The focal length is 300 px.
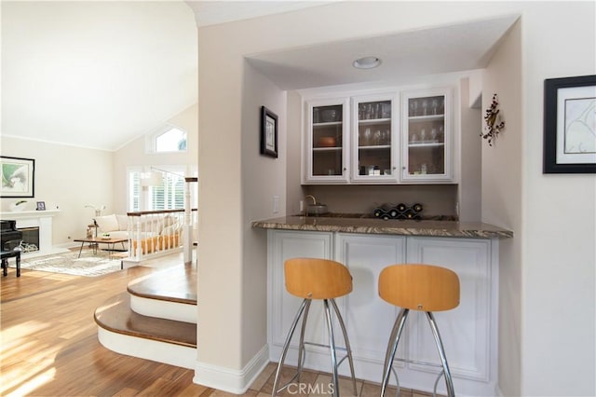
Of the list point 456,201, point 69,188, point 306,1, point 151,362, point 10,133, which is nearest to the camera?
point 306,1

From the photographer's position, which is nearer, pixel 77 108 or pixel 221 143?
pixel 221 143

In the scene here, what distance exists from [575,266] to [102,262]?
6.49 m

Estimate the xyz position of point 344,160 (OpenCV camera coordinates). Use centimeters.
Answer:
(49, -40, 325)

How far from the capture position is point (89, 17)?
12.9ft

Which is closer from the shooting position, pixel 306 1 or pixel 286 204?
pixel 306 1

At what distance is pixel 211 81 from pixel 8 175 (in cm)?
653

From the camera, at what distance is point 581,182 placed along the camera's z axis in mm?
1479

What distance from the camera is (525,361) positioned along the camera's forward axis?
60.9 inches

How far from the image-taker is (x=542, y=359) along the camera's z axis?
1.53 m

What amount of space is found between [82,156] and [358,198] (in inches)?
288

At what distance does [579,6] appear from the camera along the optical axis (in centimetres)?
146

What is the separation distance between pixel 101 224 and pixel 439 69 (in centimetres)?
749

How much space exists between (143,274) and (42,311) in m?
1.46

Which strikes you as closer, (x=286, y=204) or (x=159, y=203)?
(x=286, y=204)

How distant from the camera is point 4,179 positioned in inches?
235

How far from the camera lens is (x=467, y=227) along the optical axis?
184 cm

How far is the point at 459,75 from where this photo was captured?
283 cm

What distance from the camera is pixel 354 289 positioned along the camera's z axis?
7.05ft

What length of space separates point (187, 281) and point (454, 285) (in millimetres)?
2585

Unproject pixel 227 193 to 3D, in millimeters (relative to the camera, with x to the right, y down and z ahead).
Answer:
(-477, -35, 2061)

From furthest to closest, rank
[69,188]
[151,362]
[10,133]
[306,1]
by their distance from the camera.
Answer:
[69,188] > [10,133] > [151,362] > [306,1]

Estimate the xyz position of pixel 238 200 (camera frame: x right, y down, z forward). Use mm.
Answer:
(-395, 16, 2029)
